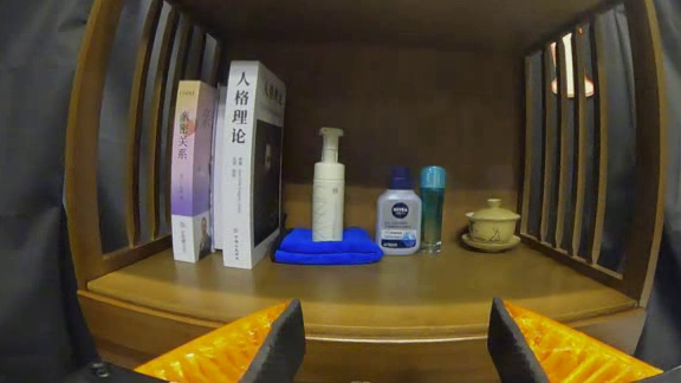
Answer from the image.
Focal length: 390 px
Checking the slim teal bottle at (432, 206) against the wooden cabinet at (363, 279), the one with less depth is the wooden cabinet.
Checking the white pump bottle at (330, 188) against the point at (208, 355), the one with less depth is the point at (208, 355).
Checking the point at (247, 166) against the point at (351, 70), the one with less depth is the point at (247, 166).
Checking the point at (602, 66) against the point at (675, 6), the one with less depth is the point at (602, 66).
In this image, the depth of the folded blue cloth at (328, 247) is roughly 48.2 centimetres.
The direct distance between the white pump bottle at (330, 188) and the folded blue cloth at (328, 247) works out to 10.1 centimetres.
